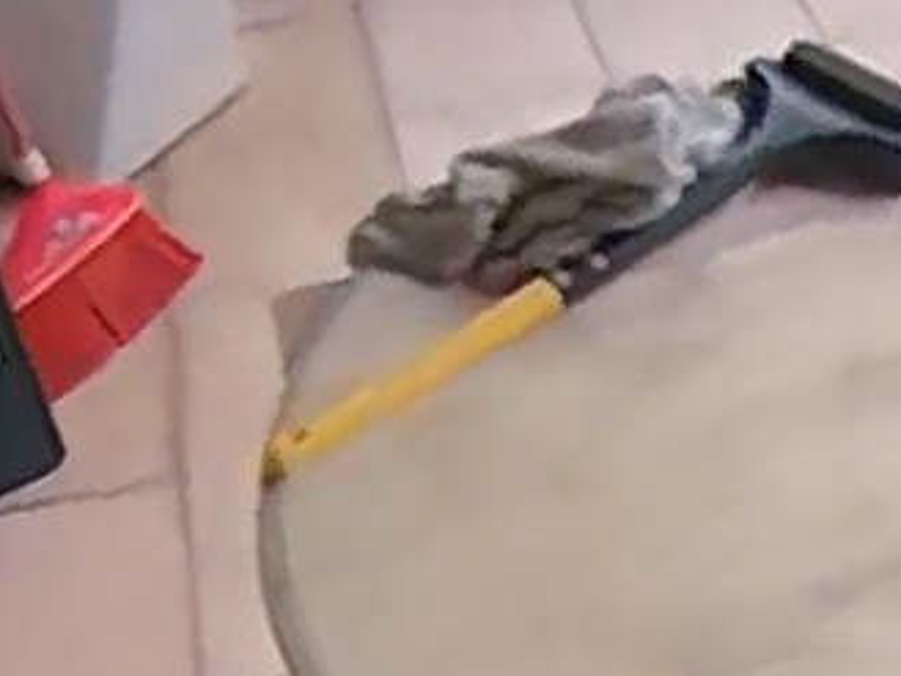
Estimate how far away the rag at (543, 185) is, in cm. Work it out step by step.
Edges: (349, 266), (740, 97)
Physical size ≈ 25.7 cm
Apparent size = √((740 − 349)² + (266 − 97)²) = 426 px
Focal length ≈ 1930 px
Distance = focal length × physical size / apparent size = 1930 × 25.7 / 426 = 116.4 cm
